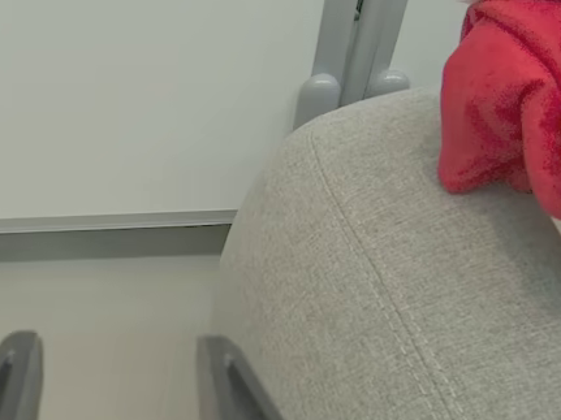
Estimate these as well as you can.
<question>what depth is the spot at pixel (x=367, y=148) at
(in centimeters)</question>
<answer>37 centimeters.</answer>
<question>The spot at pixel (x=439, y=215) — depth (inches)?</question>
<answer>12 inches.</answer>
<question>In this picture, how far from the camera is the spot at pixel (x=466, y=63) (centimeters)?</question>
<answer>30 centimeters.</answer>
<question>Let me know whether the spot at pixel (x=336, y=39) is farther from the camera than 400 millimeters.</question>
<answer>Yes.</answer>
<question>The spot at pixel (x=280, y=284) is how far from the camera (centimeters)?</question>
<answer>34 centimeters.</answer>
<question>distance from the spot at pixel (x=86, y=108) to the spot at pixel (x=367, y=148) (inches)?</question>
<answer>14 inches.</answer>
